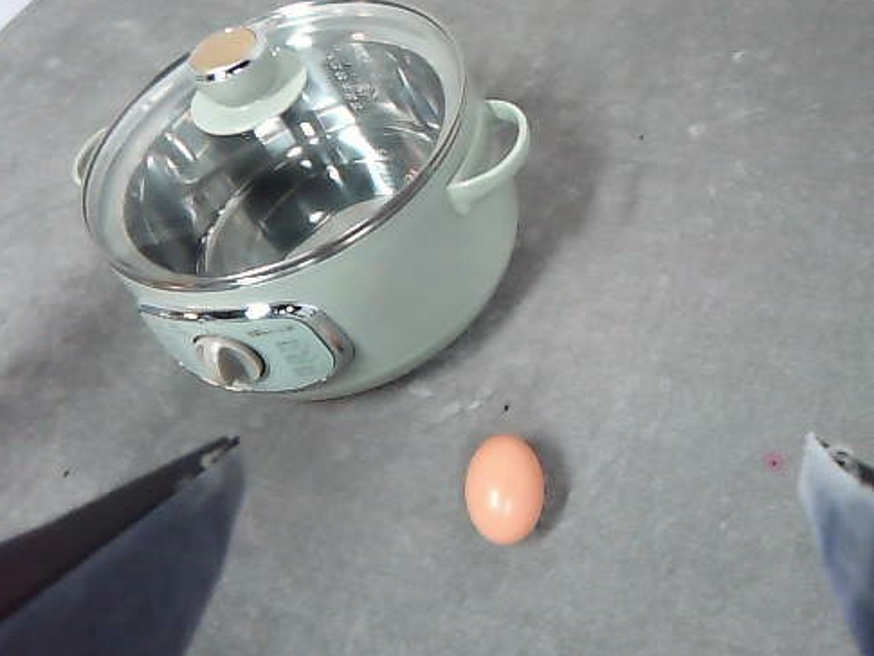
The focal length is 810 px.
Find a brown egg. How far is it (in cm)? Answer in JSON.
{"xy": [505, 474], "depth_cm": 42.4}
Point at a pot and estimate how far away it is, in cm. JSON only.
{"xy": [301, 195], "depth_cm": 56.6}
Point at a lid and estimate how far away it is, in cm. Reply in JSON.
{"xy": [282, 141], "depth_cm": 54.1}
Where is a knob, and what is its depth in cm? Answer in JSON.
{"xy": [233, 366], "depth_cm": 44.5}
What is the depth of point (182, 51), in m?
0.799
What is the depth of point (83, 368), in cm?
58.5
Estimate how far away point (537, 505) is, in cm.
42.6
